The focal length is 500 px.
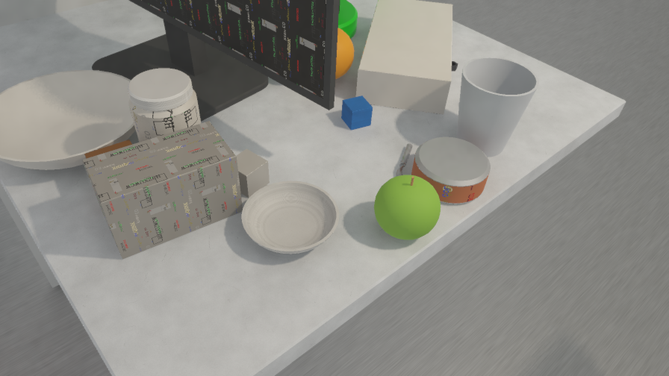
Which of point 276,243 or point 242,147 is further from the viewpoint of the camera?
point 242,147

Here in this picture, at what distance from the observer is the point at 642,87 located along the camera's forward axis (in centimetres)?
195.6

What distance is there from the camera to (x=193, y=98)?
54.3cm

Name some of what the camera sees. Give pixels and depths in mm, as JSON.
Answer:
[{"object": "monitor", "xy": [245, 35], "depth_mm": 572}, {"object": "cube", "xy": [251, 172], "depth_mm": 540}, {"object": "bowl", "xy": [290, 216], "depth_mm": 535}]

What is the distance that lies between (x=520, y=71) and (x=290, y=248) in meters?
0.35

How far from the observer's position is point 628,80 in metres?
1.99

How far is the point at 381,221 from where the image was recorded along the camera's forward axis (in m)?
0.50

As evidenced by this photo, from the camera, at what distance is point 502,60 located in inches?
24.10

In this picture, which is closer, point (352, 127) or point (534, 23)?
point (352, 127)

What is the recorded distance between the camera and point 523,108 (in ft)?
1.89

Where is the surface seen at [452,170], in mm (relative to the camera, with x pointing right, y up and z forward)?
(130, 19, 553)

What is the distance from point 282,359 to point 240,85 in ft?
1.34

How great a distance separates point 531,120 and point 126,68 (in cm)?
57.4

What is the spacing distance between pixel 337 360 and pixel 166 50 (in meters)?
0.71

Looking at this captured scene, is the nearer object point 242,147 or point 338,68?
point 242,147

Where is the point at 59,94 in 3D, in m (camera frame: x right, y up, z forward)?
(-0.355, 0.121, 0.650)

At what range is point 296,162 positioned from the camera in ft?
1.99

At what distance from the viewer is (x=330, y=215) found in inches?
20.67
